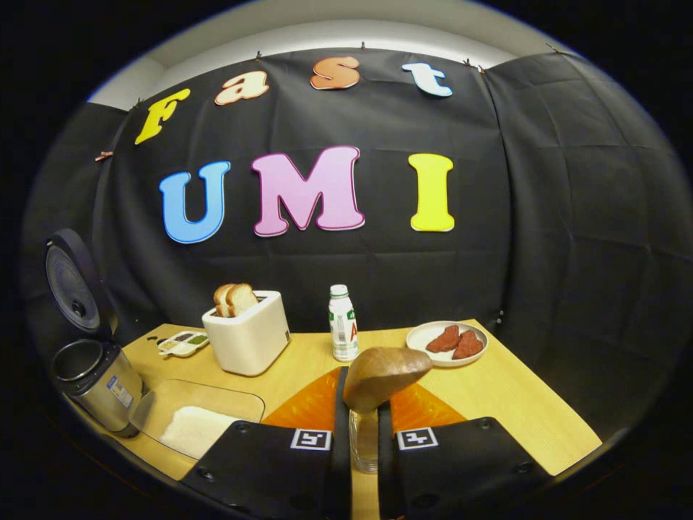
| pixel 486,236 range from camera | 74.1 centimetres |
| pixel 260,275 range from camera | 74.1 centimetres |
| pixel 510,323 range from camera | 73.3 centimetres |
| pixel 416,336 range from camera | 54.9 centimetres |
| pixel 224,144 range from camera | 67.2 centimetres |
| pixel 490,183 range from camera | 71.4 centimetres |
